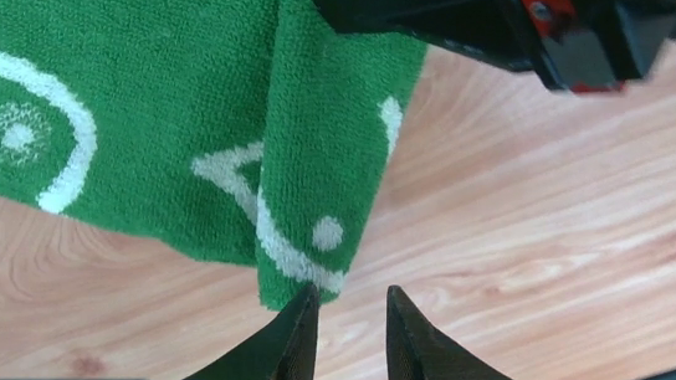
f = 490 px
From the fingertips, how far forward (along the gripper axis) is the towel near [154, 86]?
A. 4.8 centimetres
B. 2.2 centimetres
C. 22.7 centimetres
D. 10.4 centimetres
A
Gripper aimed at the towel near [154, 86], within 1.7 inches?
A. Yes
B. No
B
